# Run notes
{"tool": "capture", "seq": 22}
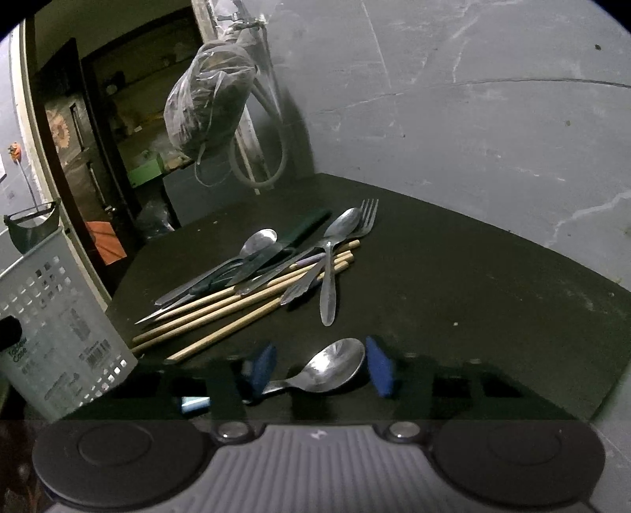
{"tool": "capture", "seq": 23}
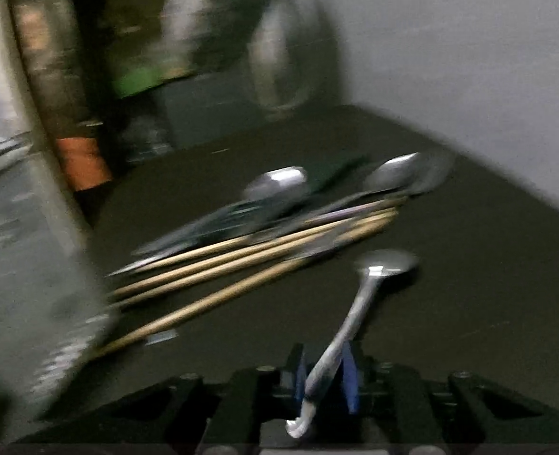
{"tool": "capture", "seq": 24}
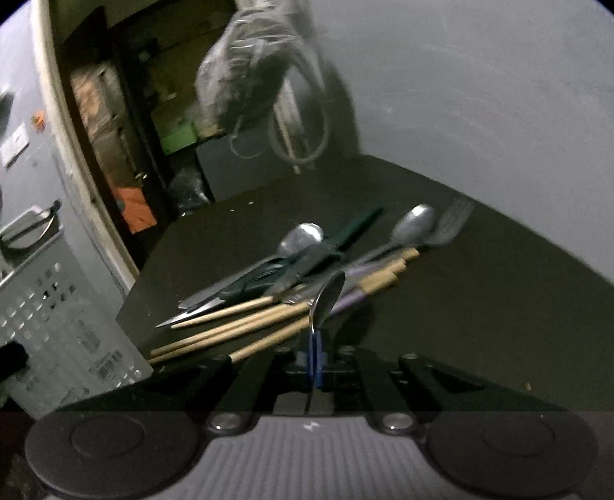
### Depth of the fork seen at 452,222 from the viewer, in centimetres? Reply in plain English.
About 28.3 cm from the camera.

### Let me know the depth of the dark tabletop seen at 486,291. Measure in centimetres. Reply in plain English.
Depth: 18.7 cm.

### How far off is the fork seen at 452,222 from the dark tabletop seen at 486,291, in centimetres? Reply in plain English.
Looks like 11.5 cm.

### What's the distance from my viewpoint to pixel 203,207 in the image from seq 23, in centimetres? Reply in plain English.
39.6 cm from the camera.

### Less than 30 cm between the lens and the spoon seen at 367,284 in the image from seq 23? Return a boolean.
True

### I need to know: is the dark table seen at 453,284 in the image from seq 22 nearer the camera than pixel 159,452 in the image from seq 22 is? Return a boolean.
False

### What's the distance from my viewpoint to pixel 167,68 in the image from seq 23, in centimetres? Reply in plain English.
Its depth is about 190.0 cm.

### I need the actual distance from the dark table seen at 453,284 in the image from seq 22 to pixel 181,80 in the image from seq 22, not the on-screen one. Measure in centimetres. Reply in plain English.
I'd say 70.2 cm.

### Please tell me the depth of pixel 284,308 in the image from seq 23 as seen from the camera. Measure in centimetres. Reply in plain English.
21.5 cm, roughly.

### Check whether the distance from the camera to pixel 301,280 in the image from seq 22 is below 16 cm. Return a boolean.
False

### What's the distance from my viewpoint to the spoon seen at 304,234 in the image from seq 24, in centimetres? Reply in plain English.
Looks like 30.5 cm.

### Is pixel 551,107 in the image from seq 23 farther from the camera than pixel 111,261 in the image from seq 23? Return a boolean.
False

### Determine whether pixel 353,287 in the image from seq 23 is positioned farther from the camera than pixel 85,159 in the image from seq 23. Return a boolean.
False

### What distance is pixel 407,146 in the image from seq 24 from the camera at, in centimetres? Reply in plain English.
Looks like 44.1 cm.

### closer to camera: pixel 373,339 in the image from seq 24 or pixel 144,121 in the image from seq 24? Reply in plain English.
That's pixel 373,339 in the image from seq 24.

